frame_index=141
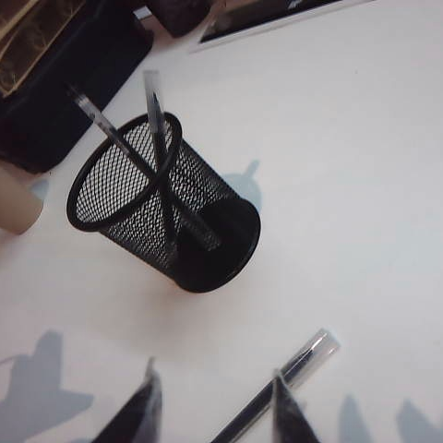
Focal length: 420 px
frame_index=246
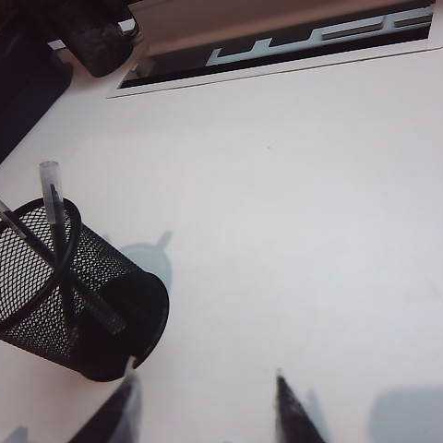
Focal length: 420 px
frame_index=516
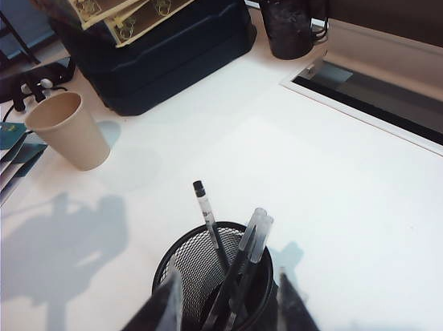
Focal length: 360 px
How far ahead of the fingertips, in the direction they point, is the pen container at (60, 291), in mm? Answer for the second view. 108
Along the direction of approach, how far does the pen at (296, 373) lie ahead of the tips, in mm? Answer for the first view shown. 89
